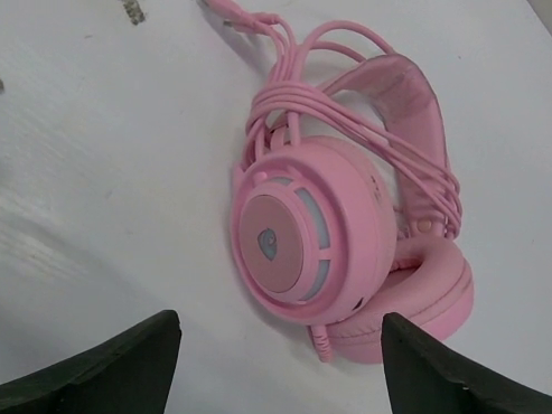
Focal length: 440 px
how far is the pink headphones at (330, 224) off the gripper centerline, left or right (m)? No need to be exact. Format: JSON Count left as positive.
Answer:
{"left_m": -0.02}
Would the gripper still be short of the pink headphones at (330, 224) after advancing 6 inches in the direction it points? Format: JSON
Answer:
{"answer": false}
